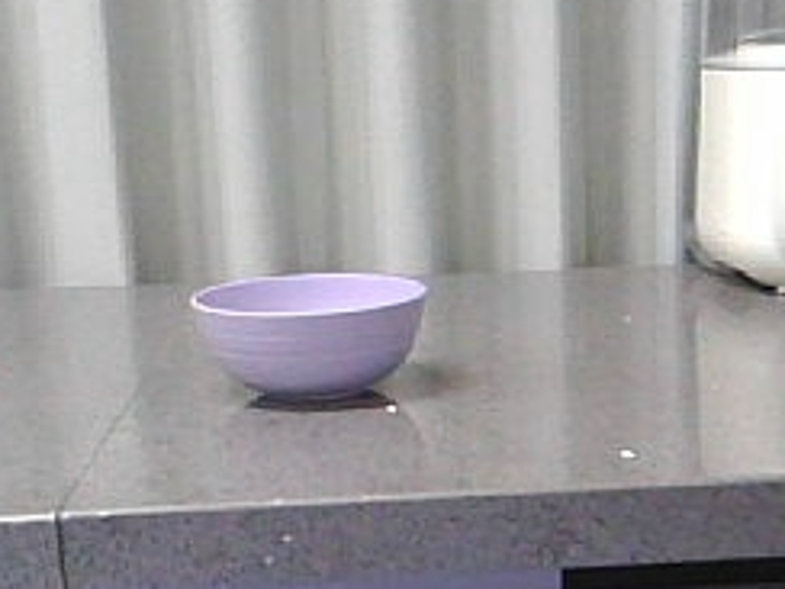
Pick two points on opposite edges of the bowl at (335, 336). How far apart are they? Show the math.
True span ≈ 11.4 cm
Opposite edges: (204, 336), (413, 336)
Apparent span = 413 − 204 = 209 px
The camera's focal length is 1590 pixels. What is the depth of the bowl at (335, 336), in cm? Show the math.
Depth = focal length × true span / apparent span = 1590 × 11.4 / 209 = 86.7 cm
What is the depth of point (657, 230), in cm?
135.5
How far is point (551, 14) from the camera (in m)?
1.279
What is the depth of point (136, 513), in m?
0.695
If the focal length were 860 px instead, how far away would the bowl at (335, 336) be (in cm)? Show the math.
Depth = focal length × true span / apparent span = 860 × 11.4 / 209 = 46.9 cm
